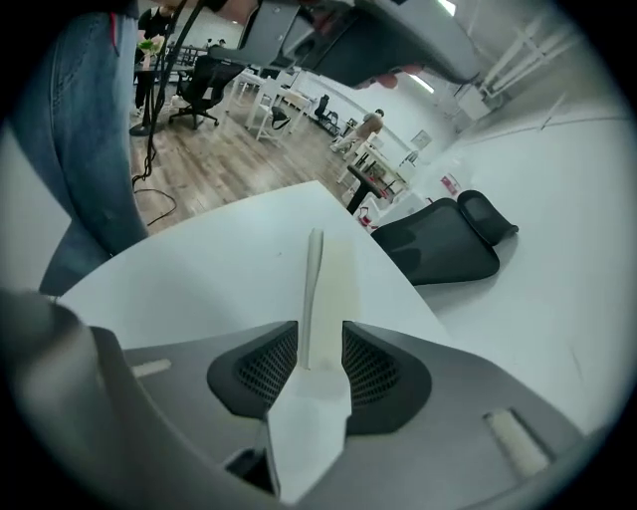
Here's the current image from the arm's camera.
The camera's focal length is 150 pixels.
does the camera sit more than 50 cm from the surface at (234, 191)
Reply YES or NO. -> YES.
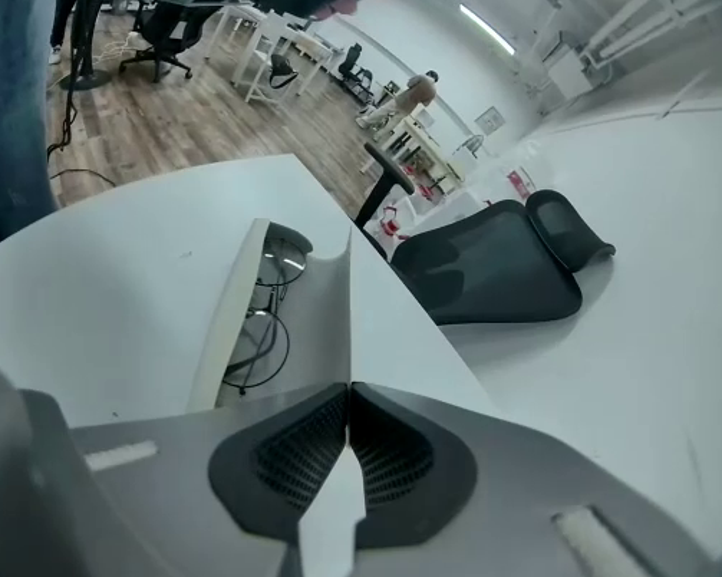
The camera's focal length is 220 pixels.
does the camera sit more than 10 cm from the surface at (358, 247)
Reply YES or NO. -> YES.
